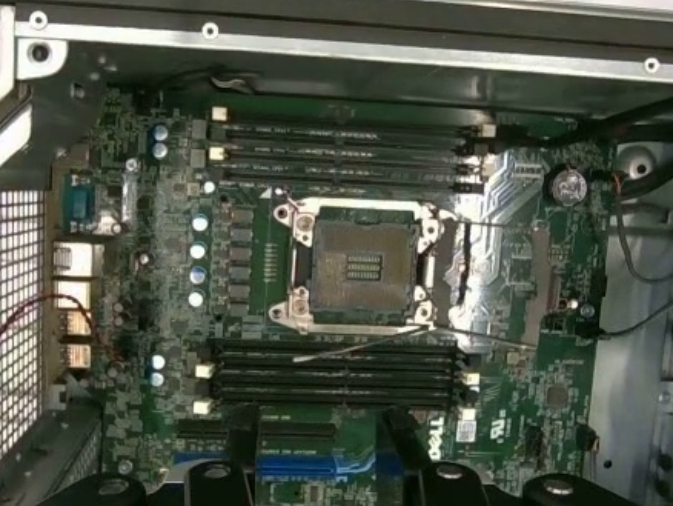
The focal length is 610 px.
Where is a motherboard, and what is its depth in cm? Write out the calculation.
Location: (311, 265)
Opposite edges: (58, 326), (594, 359)
Size in pixels = √((594 − 58)² + (359 − 326)²) = 537 px
True size ≈ 30.4 cm
Depth = focal length × true size / size in pixels = 610 × 30.4 / 537 = 34.5 cm
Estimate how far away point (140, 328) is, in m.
0.327
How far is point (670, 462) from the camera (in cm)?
37.3
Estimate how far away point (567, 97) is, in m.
0.255
